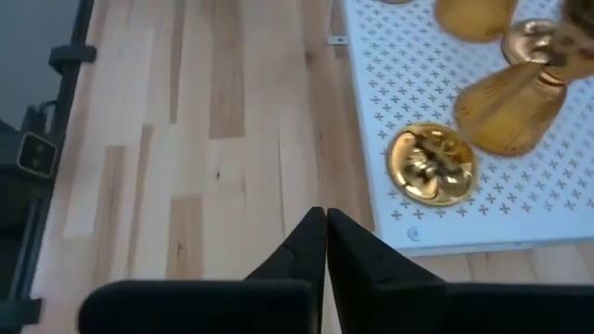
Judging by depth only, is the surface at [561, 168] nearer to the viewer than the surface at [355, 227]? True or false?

False

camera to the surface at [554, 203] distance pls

8.7 inches

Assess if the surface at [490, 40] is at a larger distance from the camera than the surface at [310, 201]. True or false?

False

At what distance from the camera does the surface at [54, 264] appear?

12.5 inches

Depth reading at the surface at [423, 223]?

8.4 inches

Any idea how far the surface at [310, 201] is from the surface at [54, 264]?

11.2 inches

